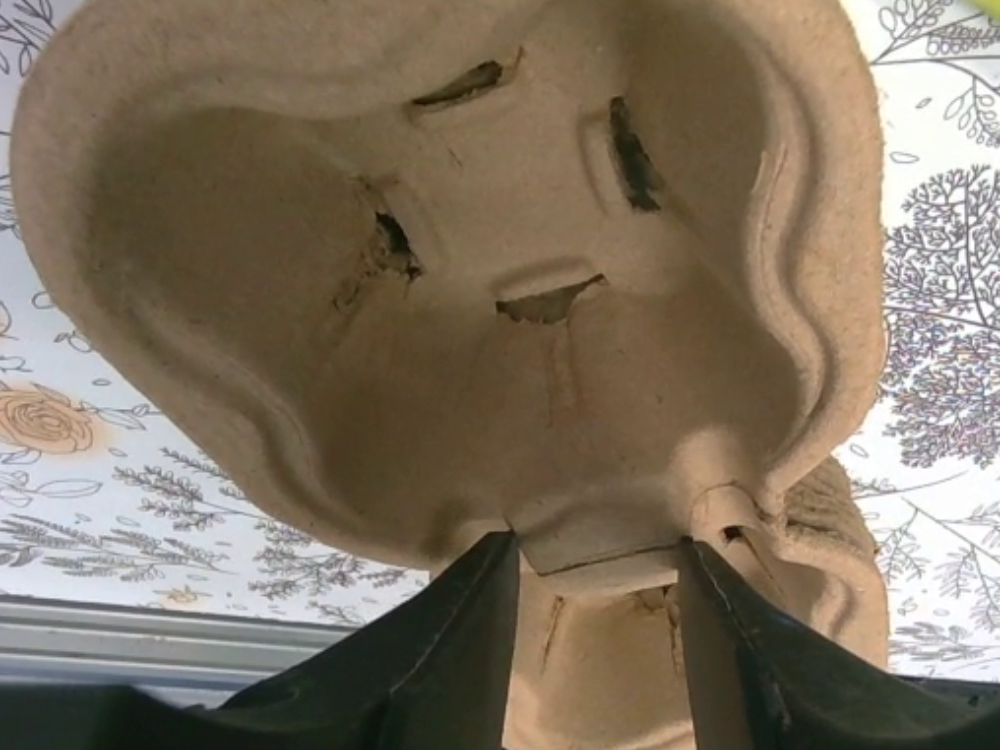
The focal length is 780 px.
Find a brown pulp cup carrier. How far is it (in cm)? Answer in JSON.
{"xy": [469, 256], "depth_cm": 14.9}
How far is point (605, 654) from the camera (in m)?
0.21
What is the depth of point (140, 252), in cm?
9.8
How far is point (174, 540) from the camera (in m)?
0.26
